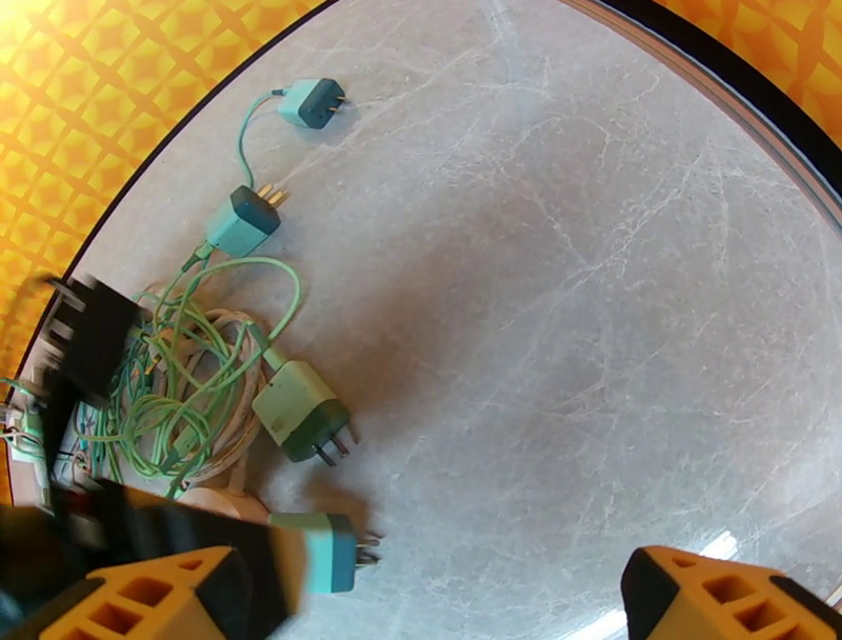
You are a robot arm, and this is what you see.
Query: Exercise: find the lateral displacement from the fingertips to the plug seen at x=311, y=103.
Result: It's 0.100 metres to the left.
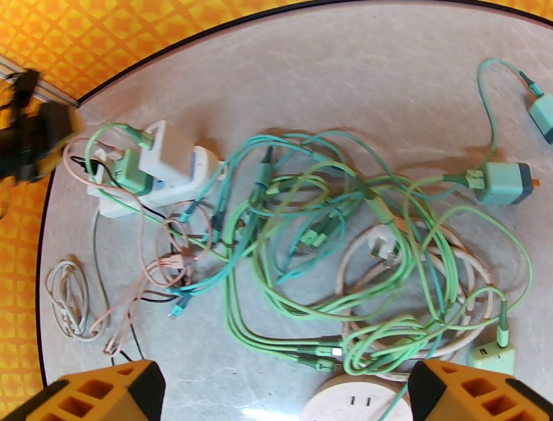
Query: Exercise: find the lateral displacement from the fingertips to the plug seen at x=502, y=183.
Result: It's 0.174 metres to the right.
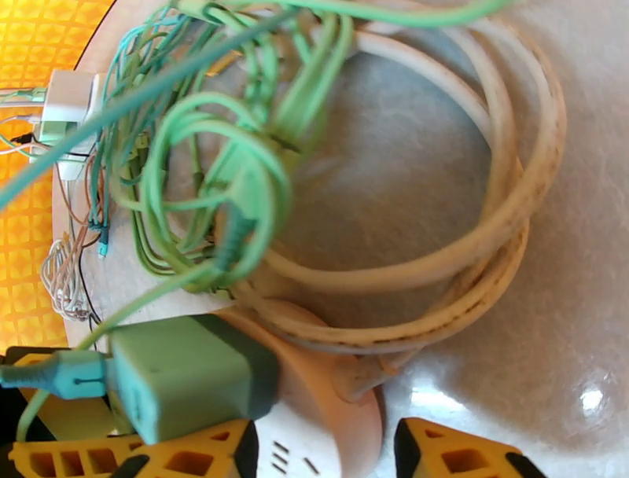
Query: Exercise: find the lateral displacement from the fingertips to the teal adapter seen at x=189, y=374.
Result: It's 0.037 metres to the left.
